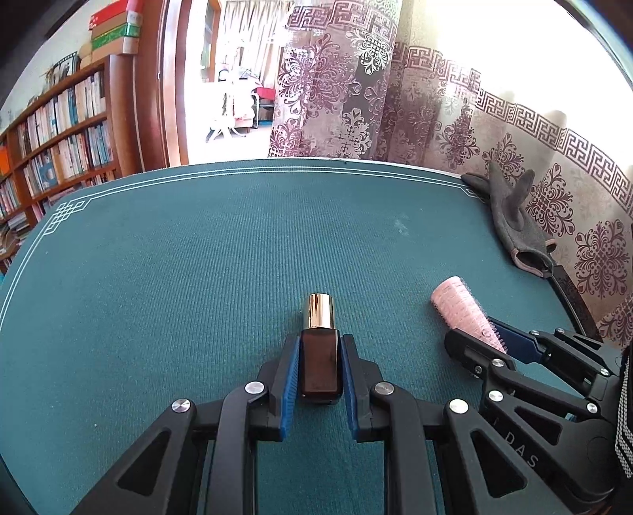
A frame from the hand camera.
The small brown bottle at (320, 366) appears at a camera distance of 112 millimetres.
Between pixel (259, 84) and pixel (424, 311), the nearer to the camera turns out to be pixel (424, 311).
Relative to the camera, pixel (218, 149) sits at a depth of 2409 millimetres.
